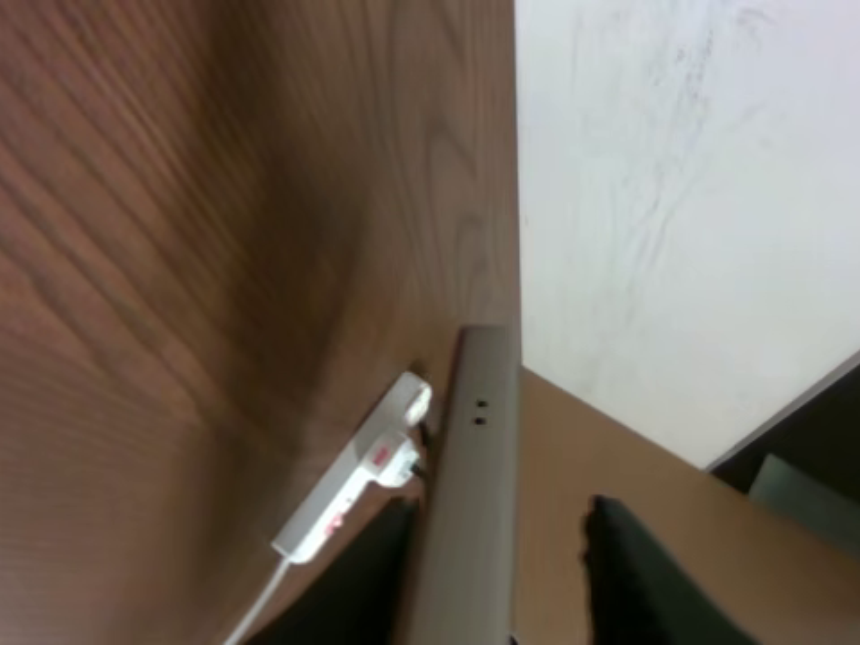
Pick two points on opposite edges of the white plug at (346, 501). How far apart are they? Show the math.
Physical size ~ 20.4 cm
Endpoints: (298, 564), (431, 392)
Size in pixels = sqrt((431 - 298)**2 + (564 - 392)**2) = 217 px
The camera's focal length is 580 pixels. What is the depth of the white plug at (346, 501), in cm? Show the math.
Depth = focal length * physical size / size in pixels = 580 * 20.4 / 217 = 54.5 cm
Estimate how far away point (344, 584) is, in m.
0.065
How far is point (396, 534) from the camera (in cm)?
7.9
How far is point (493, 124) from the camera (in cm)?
49.1
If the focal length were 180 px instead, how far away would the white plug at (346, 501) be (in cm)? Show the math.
Depth = focal length * physical size / size in pixels = 180 * 20.4 / 217 = 16.9 cm
